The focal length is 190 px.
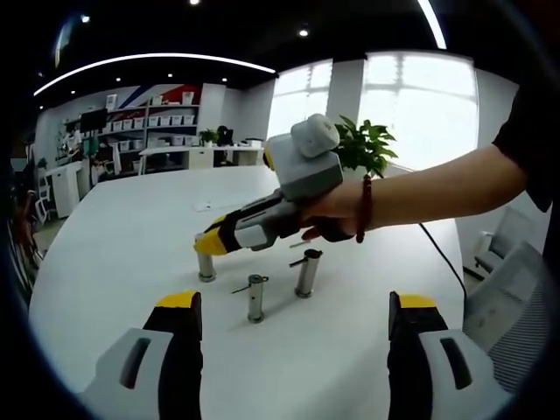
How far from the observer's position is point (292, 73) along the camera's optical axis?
3.458 metres

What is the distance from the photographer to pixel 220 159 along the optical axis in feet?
11.980

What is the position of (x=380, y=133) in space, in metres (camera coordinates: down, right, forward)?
(-0.365, 0.408, 0.727)

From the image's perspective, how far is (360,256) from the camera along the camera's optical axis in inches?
12.94

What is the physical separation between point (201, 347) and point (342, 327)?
0.155 metres

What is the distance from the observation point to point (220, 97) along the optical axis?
4601mm

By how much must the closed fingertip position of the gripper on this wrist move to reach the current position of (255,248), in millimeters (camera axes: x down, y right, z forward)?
(-20, -42, 83)

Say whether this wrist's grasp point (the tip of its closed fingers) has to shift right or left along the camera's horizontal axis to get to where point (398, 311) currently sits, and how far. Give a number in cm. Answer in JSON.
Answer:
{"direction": "right", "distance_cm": 5.1}

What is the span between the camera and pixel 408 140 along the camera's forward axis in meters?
1.949

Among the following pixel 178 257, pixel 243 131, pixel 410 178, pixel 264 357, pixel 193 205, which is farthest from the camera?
pixel 243 131

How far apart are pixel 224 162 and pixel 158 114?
2.675m

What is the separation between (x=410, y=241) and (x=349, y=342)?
14.39 inches

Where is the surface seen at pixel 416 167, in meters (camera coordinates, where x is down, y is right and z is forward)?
(-0.584, 1.606, 1.948)

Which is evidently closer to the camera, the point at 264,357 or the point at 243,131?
the point at 264,357

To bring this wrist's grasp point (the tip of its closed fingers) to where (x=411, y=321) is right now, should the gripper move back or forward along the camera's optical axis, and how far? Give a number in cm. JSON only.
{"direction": "back", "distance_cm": 5.4}

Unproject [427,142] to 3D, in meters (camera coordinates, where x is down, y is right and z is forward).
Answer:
(-0.887, 1.707, 1.740)

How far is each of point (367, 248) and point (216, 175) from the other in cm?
72.5

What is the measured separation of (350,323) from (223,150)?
4.079 metres

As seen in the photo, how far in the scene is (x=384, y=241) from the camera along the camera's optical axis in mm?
397

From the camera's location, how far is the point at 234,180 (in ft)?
2.440

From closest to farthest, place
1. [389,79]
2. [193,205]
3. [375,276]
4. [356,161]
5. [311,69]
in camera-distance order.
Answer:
[375,276]
[193,205]
[356,161]
[389,79]
[311,69]

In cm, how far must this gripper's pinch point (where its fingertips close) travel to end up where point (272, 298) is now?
11.3

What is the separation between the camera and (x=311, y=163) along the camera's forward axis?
0.165 m

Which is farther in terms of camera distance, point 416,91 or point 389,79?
point 389,79

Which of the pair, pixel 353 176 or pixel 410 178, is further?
pixel 353 176

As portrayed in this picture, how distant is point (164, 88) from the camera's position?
3416 millimetres

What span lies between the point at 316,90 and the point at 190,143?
3595mm
